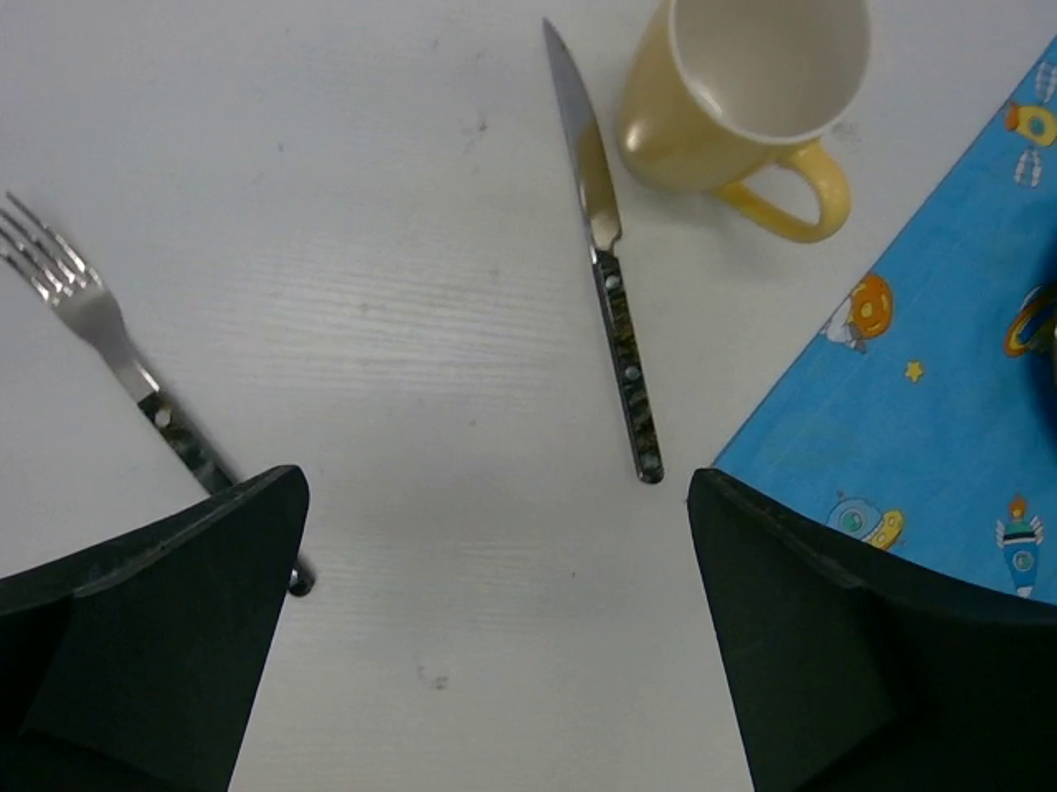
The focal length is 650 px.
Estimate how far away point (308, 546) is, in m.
0.306
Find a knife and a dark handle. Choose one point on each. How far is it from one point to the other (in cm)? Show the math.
Knife: at (597, 190), depth: about 31.9 cm
Dark handle: at (606, 264), depth: about 31.8 cm
Gap in the image plane: about 3.7 cm
Depth gap = 31.9 - 31.8 = 0.1 cm
Total distance = sqrt(gap in the image plane^2 + depth gap^2) = sqrt(3.7^2 + 0.1^2) = 3.7 cm
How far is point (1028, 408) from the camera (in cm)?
35.9
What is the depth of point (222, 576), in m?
0.108
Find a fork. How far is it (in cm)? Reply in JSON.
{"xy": [38, 254], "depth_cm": 28.5}
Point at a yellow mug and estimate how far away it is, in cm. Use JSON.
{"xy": [735, 86], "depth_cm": 26.7}
